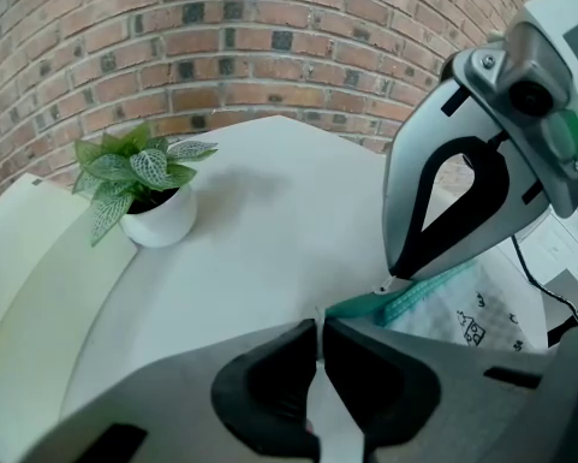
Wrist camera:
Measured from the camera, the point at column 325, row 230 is 16.2 cm away.
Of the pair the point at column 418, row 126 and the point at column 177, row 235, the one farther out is the point at column 177, row 235.
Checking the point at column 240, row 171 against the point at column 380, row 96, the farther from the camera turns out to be the point at column 380, row 96.
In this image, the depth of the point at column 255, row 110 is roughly 38.8 cm.
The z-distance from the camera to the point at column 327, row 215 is 17.5 cm.
